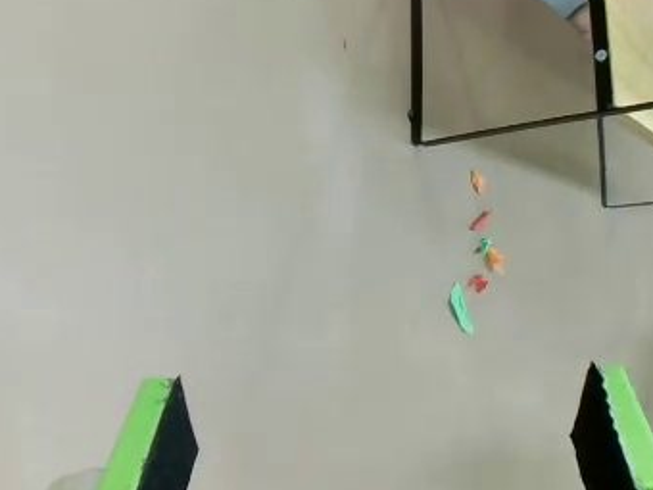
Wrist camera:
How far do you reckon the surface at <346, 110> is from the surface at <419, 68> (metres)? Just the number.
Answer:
0.100
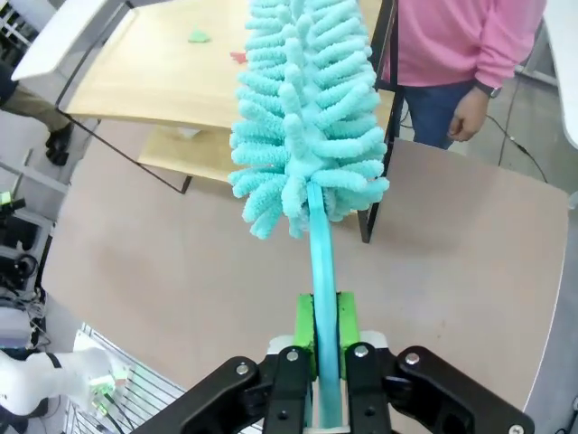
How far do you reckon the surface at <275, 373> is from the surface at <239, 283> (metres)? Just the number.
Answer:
0.495
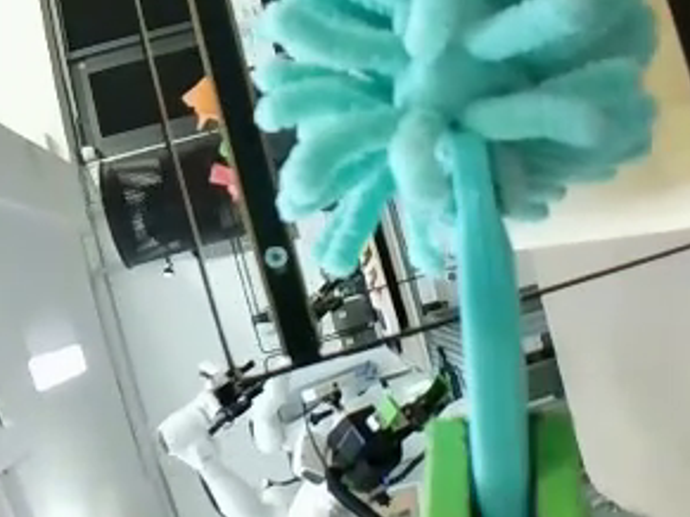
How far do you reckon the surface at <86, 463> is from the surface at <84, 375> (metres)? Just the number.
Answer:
0.549
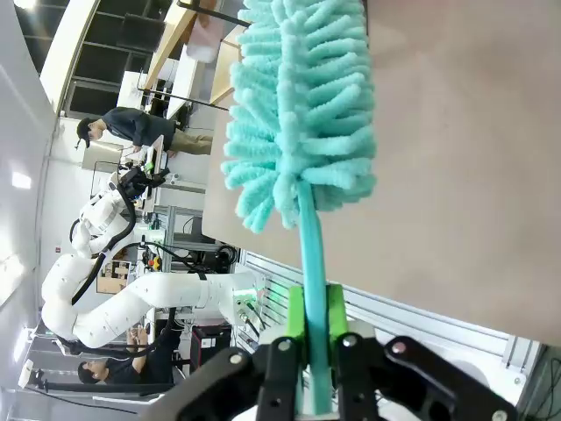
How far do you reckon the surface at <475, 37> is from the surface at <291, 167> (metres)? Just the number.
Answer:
0.423
